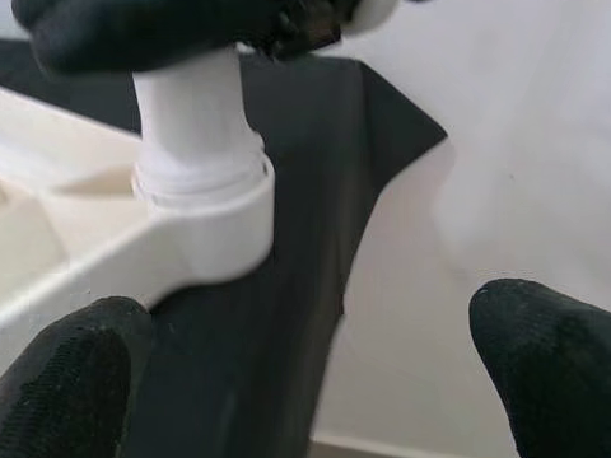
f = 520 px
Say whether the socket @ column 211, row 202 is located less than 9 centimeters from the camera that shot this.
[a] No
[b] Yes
[a] No
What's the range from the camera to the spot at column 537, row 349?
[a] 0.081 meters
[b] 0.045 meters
[a] 0.081 meters
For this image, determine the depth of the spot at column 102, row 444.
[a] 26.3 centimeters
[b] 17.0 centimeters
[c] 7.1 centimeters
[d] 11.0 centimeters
[c] 7.1 centimeters
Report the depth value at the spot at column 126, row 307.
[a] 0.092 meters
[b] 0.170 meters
[a] 0.092 meters
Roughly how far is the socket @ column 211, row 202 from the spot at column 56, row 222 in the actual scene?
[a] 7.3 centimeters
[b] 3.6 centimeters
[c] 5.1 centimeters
[a] 7.3 centimeters
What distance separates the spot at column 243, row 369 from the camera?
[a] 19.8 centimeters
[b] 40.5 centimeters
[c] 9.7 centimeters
[a] 19.8 centimeters
